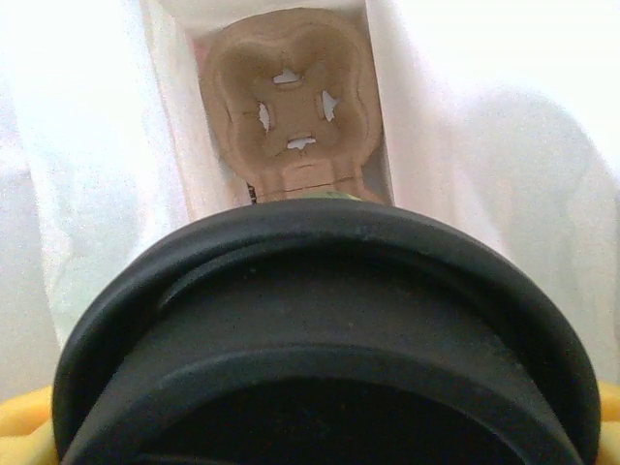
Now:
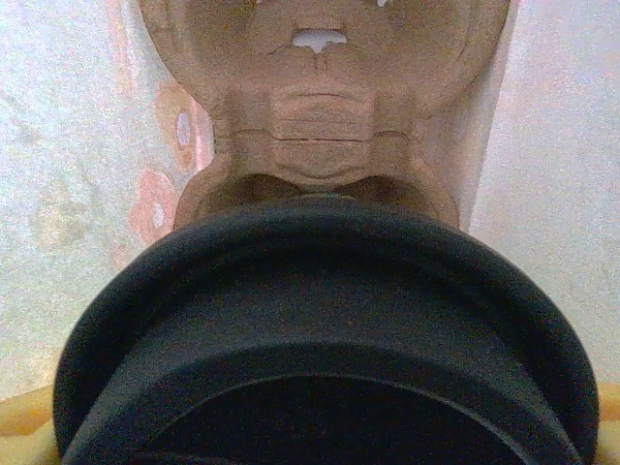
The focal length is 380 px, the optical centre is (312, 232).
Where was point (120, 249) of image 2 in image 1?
hidden
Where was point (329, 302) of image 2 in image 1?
on the gripper
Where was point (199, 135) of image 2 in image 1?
hidden
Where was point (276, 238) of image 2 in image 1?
moved
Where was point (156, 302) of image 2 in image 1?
on the gripper
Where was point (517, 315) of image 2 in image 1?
on the gripper
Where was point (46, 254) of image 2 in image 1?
hidden
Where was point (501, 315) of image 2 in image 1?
on the gripper
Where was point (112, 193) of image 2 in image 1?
hidden
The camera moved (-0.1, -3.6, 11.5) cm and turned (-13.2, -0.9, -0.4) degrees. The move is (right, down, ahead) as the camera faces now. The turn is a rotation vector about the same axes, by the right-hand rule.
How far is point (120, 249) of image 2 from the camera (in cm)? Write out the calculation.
In image 1: hidden, so can't triangulate
Depth ≈ 19.5 cm
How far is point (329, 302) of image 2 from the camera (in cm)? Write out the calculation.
In image 1: it moves with the camera, so can't triangulate
Depth ≈ 6.3 cm
